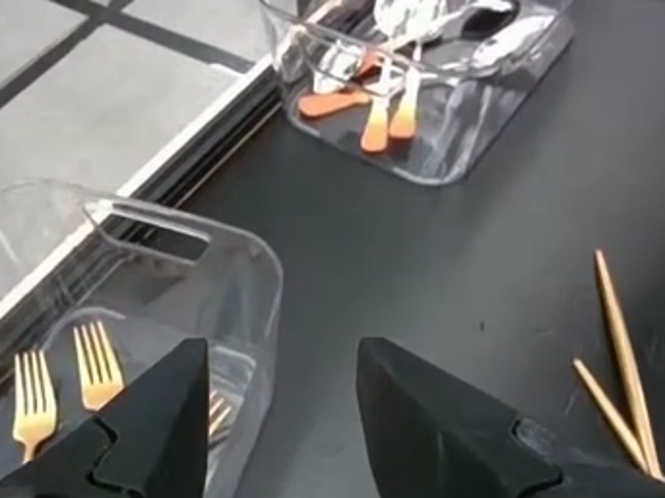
In this image, the depth of the spot at pixel [380, 212] is roughly 43.4 cm.
In this image, the depth of the spot at pixel [264, 359] is roughly 36.7 cm.
In this image, the depth of the spot at pixel [642, 241] is roughly 41.9 cm.
